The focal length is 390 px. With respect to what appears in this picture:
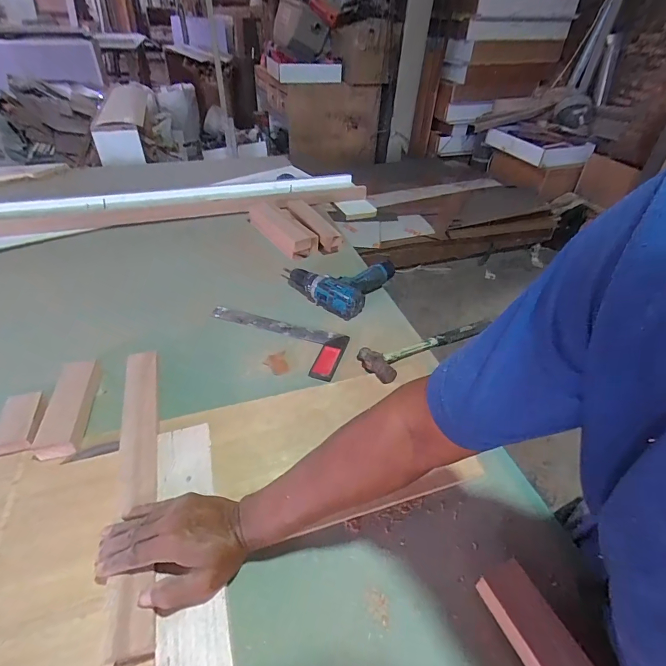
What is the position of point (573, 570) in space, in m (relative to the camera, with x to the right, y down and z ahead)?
(0.286, 0.283, 0.470)

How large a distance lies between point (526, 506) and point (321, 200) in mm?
1057

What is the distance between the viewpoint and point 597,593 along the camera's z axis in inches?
17.63

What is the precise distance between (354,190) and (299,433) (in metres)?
0.977

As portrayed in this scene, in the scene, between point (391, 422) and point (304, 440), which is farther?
point (304, 440)

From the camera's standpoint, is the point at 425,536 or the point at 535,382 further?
the point at 425,536

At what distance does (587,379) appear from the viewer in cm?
24.6

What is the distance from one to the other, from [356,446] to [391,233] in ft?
7.631

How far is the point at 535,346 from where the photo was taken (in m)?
0.261

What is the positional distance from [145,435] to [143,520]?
0.154 metres

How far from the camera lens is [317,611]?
0.436m

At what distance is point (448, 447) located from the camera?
13.44 inches

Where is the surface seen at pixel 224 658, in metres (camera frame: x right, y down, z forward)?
(-0.105, 0.314, 0.381)

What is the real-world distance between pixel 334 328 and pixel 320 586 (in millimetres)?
491

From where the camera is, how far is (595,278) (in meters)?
0.219

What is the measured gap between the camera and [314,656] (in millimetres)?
410

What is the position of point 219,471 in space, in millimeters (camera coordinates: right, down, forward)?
(-156, 190, 541)

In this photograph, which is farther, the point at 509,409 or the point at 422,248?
the point at 422,248

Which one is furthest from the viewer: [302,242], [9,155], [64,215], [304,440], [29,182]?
[9,155]

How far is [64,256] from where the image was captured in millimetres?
947

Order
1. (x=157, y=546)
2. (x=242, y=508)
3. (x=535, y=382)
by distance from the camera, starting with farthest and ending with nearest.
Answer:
(x=242, y=508)
(x=157, y=546)
(x=535, y=382)

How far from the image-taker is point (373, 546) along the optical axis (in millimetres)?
491

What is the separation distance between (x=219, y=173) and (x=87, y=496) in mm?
1559
